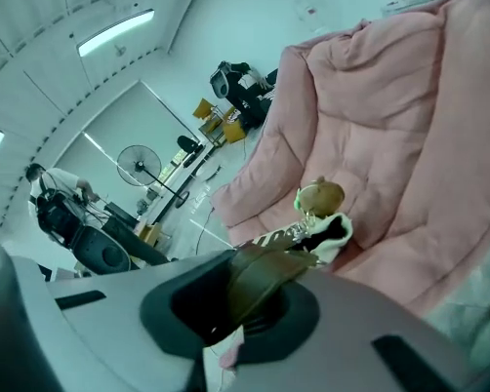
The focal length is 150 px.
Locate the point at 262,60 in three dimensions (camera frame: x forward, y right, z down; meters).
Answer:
(1.885, 0.331, -2.271)

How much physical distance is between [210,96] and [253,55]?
1.580 m

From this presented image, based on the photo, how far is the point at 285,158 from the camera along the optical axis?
0.522 meters

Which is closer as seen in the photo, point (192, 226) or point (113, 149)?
point (192, 226)

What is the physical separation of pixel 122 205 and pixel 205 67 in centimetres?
350.0

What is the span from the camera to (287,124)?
0.471 m

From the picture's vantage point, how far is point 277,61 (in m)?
1.818

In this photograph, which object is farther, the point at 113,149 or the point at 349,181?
the point at 113,149

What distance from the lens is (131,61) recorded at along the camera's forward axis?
1.836m

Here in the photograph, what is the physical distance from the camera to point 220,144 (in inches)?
130.15

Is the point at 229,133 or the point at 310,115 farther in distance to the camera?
the point at 229,133

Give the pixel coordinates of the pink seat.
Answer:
[409, 100]

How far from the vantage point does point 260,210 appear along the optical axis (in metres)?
0.592

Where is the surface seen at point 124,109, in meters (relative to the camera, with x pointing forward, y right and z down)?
(2.262, -2.595, -1.828)

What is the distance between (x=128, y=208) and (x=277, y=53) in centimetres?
407.9

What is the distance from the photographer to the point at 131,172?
213.7cm

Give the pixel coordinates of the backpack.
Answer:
(320, 229)

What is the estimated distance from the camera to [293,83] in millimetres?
393

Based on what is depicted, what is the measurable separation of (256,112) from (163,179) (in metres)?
2.442
